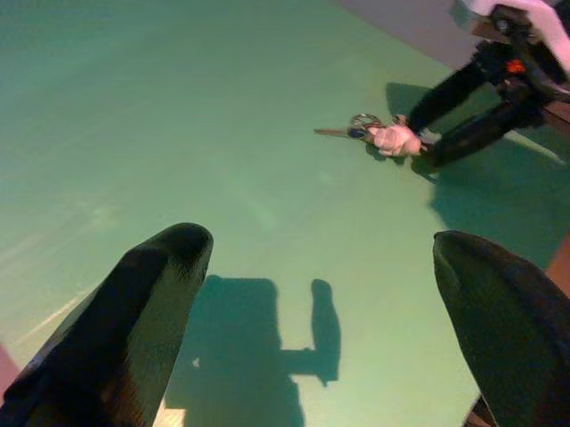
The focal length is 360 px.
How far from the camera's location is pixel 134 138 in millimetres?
301

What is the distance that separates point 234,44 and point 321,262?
0.842ft

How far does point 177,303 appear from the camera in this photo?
0.266 ft

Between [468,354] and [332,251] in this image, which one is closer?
[468,354]

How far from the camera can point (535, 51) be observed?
21.7cm

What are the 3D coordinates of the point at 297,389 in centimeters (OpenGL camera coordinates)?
(0.6, -10.5, -21.7)

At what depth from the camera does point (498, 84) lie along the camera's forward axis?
0.246m

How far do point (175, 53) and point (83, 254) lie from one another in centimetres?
22.3

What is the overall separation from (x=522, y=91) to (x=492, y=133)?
0.035m

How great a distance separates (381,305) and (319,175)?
0.373 ft

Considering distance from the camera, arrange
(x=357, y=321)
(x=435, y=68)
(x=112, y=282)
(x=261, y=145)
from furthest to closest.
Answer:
(x=435, y=68)
(x=261, y=145)
(x=357, y=321)
(x=112, y=282)

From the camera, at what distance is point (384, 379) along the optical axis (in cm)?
22.3

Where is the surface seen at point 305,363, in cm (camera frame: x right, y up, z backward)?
(1.0, -9.3, -22.4)

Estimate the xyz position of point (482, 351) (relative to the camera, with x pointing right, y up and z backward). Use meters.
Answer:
(0.042, -0.030, -0.079)

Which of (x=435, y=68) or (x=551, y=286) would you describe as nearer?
(x=551, y=286)

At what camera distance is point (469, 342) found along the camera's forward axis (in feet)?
0.278

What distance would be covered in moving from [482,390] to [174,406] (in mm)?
180

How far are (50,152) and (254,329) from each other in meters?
0.213

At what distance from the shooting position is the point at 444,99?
0.292 metres

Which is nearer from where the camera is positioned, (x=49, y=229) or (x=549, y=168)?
(x=49, y=229)

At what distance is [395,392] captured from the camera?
21.9 cm

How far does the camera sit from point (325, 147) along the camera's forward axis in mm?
315

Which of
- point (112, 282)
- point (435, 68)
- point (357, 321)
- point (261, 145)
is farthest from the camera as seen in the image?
point (435, 68)
